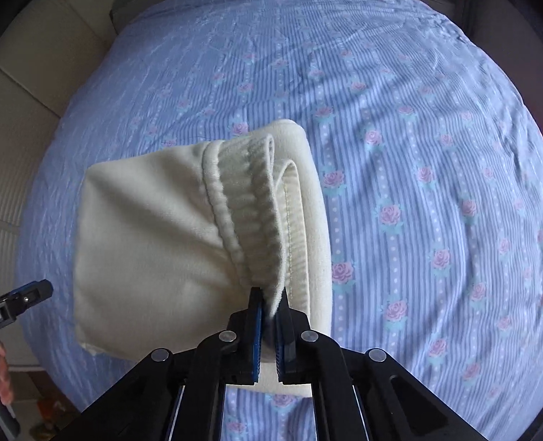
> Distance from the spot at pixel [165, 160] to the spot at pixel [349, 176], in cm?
The distance is about 16.9 cm.
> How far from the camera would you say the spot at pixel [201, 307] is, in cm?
13.8 cm, roughly.
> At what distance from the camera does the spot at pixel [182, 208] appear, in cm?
It's 15.1 cm away.
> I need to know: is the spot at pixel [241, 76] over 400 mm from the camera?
no
